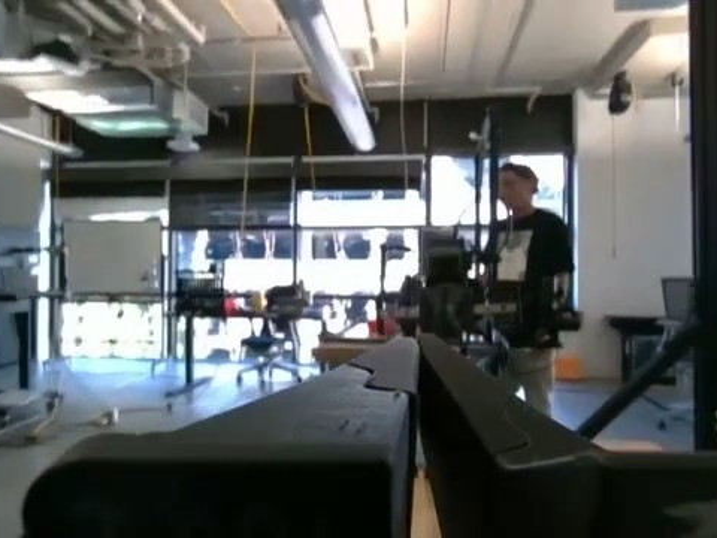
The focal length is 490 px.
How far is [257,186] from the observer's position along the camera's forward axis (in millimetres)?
5148

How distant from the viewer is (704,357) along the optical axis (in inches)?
26.61

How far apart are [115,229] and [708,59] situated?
5.073 meters

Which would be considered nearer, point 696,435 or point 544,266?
point 696,435

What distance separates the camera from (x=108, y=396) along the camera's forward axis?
165.80 inches

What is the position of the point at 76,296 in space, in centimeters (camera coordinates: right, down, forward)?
(-277.5, 27.3, 479.3)

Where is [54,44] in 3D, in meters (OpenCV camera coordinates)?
(-2.400, -1.775, 3.849)

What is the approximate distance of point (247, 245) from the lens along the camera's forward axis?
498.4 cm

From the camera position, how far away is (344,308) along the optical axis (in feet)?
15.303

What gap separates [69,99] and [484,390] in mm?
5461

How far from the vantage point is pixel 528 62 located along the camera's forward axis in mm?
4361

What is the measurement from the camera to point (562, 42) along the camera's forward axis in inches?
159.27

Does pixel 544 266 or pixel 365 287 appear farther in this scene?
pixel 365 287

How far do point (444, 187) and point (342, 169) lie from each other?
3.544 ft

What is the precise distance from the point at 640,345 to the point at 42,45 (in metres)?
5.749

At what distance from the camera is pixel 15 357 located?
4079 millimetres

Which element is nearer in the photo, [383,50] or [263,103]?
[383,50]

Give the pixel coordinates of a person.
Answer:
[529,284]
